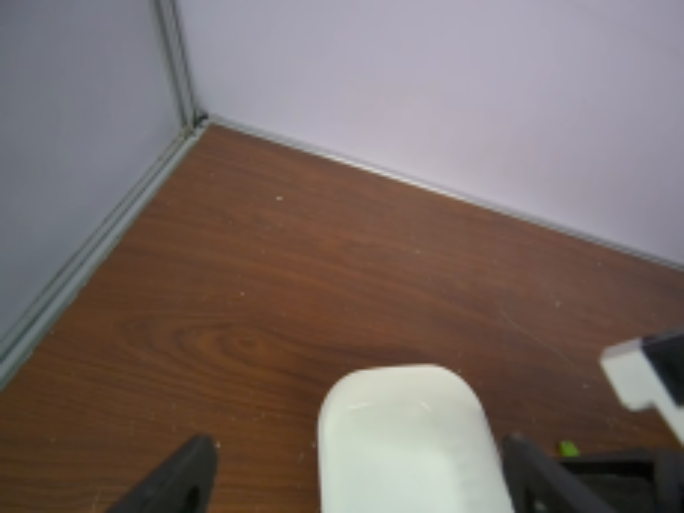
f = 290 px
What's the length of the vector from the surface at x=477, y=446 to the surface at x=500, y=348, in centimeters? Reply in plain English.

It's about 14.7 cm.

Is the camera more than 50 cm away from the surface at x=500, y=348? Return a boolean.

False

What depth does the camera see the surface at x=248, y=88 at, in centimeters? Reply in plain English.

That's 53.5 cm.

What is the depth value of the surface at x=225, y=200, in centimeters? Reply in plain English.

Looks like 45.2 cm.

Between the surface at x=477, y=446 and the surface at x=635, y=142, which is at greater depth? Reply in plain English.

the surface at x=635, y=142

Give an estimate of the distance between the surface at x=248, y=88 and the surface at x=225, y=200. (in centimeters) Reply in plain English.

About 21.5 cm, straight-line.

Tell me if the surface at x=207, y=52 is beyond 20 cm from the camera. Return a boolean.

True

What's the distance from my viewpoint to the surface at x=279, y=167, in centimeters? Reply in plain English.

The surface at x=279, y=167 sits about 52.2 cm away.

